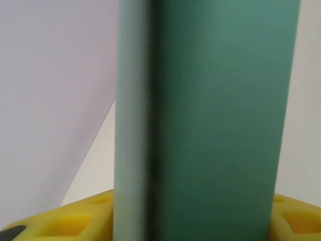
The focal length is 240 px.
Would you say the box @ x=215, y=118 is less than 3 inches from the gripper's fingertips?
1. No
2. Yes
2

